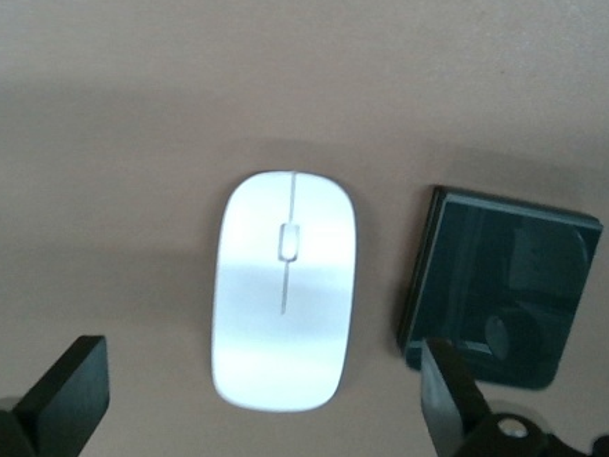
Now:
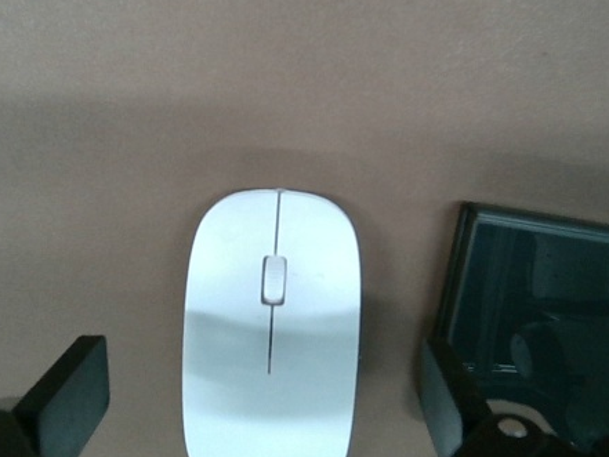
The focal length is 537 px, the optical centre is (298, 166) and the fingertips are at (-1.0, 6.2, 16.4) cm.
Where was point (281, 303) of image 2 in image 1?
[294, 260]
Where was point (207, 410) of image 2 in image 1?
[233, 343]
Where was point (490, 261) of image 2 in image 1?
[455, 232]
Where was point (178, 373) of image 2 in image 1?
[209, 315]
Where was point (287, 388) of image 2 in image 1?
[296, 328]
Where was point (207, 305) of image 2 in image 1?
[236, 261]
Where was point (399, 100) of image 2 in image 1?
[389, 104]
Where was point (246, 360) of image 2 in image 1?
[266, 304]
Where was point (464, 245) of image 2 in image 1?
[435, 219]
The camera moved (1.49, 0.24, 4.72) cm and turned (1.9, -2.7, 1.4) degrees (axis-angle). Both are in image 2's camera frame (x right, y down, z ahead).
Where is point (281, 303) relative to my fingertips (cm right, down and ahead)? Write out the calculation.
Match in image 1: (294, 260)
Lens distortion: small
Corrected for the turn = (294, 260) rotated by (-1.9, 2.7, -1.4) degrees = (322, 278)
Parallax in x = 322 − 281 = 41 px
Pixels from centre = 322 − 298 = 24 px
Depth = (focal length × move right − pixels from centre × move ahead) / parallax = (537 × 1.49 − 24 × 4.72) / 41 = (800.13 − 113.28) / 41 = 686.85 / 41 = 16.8 cm
Right of the camera = (x − centre x) × depth / focal length = (281 − 298) × 16.8 / 537 = -0.5 cm
Down from the camera = (y − centre y) × depth / focal length = (303 − 166) × 16.8 / 537 = 4.3 cm
Offset = (right, down, depth) − fingertips = (-0.5, 4.3, 16.8) − (-1.0, 6.2, 16.4) = (0.5, -1.9, 0.4) cm
Between the fingers? no
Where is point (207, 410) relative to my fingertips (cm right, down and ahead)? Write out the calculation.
Match in image 1: (233, 343)
Lens distortion: small
Corrected for the turn = (233, 343) rotated by (-1.9, 2.7, -1.4) degrees = (263, 363)
Parallax in x = 263 − 207 = 56 px
Pixels from centre = 263 − 298 = -35 px
Depth = (focal length × move right − pixels from centre × move ahead) / parallax = (537 × 1.49 − (-35) × 4.72) / 56 = (800.13 − (-165.2)) / 56 = 965.33 / 56 = 17.2 cm
Right of the camera = (x − centre x) × depth / focal length = (207 − 298) × 17.2 / 537 = -2.9 cm
Down from the camera = (y − centre y) × depth / focal length = (410 − 166) × 17.2 / 537 = 7.8 cm
Offset = (right, down, depth) − fingertips = (-2.9, 7.8, 17.2) − (-1.0, 6.2, 16.4) = (-1.9, 1.6, 0.8) cm
Between the fingers? maybe
